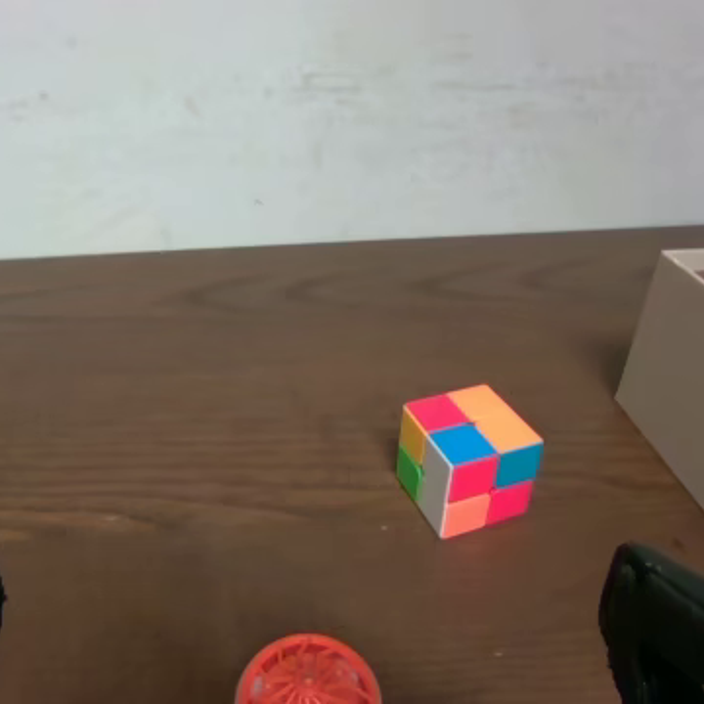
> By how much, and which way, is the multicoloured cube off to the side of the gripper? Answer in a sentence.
Seen from the wrist camera, the multicoloured cube is offset from the fingertips by 8.3 cm to the right.
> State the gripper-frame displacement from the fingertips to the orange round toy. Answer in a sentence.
For the jaws to reach the orange round toy, they need to travel 0.8 cm to the right, 13.2 cm down and 8.4 cm forward.
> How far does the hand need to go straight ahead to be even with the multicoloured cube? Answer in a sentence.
Measured along the approach axis, the fingertips are short of the multicoloured cube by 17.2 cm.
